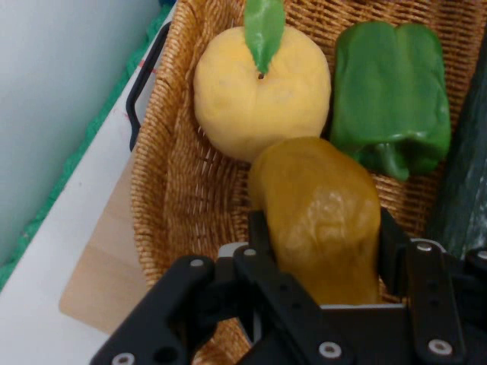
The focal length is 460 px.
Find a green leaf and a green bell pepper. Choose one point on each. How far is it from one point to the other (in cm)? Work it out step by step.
Green leaf: at (264, 34), depth ~ 25.3 cm
Green bell pepper: at (392, 88), depth ~ 24.9 cm
Offset in the image plane ~ 7.5 cm
Depth offset = 25.3 - 24.9 = 0.4 cm
Total distance = sqrt(offset in the image plane**2 + depth offset**2) = sqrt(7.5**2 + 0.4**2) = 7.5 cm
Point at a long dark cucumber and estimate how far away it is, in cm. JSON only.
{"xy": [468, 190], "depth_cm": 24.8}
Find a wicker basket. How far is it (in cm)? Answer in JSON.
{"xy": [171, 190], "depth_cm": 27.2}
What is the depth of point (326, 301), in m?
0.168
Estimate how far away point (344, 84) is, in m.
0.256
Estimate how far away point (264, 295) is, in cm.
11.8
